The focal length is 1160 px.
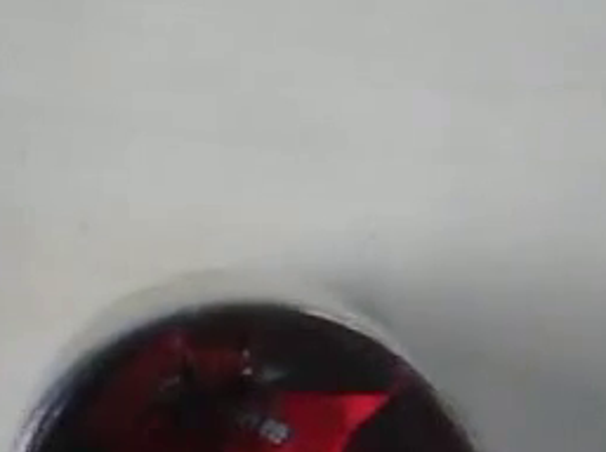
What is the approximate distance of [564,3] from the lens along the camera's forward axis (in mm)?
236

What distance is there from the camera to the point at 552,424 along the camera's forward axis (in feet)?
0.763

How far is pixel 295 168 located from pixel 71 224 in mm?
45

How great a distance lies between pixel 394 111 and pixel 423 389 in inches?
3.45

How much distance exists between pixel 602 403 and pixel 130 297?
9.5 cm

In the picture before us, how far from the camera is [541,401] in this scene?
0.763 ft

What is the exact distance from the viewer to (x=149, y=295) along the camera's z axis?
0.736 ft

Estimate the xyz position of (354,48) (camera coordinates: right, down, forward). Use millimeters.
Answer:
(10, -34, 231)

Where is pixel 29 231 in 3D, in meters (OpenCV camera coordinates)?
(-0.053, 0.001, 0.223)

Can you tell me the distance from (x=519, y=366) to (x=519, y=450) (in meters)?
0.017

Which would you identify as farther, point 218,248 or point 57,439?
point 218,248

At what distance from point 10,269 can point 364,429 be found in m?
0.090

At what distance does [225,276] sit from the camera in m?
0.226

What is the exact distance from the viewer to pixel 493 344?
0.761 feet

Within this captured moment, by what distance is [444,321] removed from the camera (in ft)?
0.758

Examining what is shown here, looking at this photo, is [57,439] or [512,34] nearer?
[57,439]

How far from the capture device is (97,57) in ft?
0.740

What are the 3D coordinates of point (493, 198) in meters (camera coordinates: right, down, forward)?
(0.037, -0.005, 0.233)

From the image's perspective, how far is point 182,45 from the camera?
227 mm

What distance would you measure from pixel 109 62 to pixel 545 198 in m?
0.089

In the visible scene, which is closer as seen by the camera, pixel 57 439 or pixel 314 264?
pixel 57 439
